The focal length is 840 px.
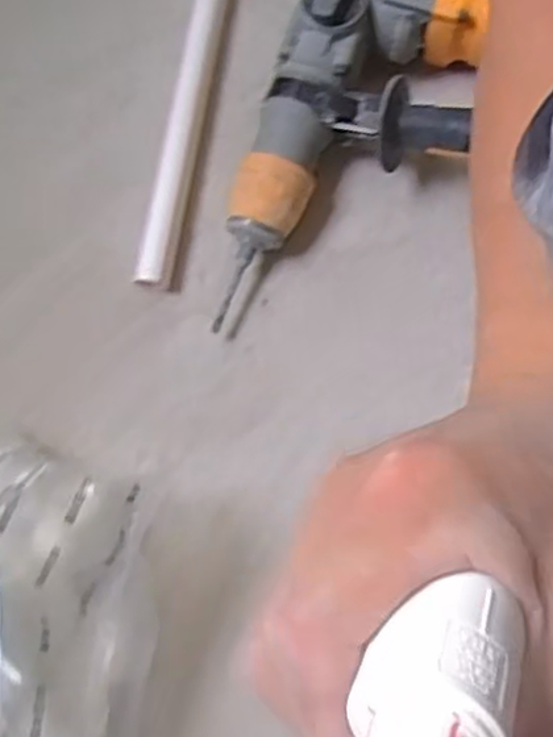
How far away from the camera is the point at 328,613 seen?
0.202 meters

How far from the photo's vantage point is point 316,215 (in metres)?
0.625

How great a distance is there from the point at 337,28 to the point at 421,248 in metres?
0.170

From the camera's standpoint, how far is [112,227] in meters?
0.639

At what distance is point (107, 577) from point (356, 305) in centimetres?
25.1

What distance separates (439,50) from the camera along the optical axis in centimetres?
61.9

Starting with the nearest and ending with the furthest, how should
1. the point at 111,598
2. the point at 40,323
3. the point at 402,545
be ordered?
the point at 402,545 → the point at 111,598 → the point at 40,323

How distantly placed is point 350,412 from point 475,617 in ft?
1.325

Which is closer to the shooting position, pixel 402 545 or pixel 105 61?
pixel 402 545

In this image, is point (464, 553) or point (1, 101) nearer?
point (464, 553)

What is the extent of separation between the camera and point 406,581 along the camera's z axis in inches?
8.07

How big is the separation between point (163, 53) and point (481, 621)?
0.589 metres

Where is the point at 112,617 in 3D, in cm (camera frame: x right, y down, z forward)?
(-9.3, 13.9, 49.6)

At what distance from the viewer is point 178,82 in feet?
2.148

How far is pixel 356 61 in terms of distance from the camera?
593 millimetres

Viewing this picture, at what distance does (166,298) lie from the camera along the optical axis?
2.016ft

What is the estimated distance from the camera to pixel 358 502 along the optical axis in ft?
0.704

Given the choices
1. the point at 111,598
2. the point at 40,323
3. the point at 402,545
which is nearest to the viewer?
the point at 402,545

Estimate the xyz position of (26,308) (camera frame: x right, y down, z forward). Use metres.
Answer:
(-0.187, -0.047, 0.631)

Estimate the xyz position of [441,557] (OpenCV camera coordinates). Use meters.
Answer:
(0.040, 0.044, 0.206)

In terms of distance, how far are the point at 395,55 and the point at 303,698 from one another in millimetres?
522

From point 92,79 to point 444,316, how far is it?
0.347 meters

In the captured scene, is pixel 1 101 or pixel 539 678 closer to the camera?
pixel 539 678
